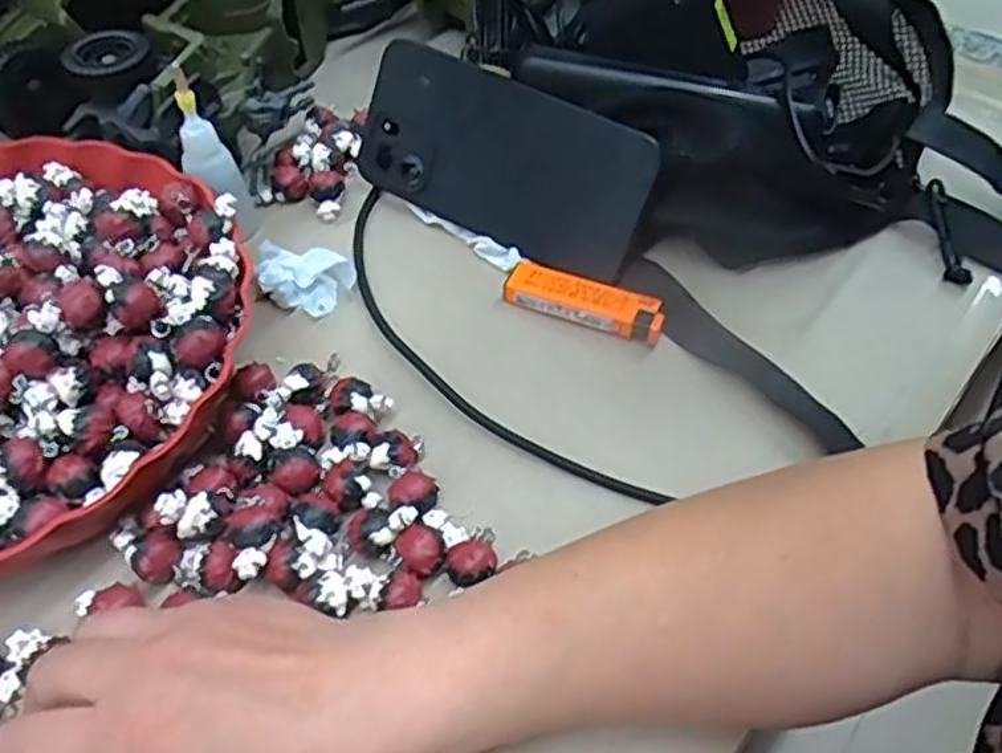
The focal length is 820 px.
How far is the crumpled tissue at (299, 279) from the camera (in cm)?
41.8
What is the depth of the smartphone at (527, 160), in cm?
42.6
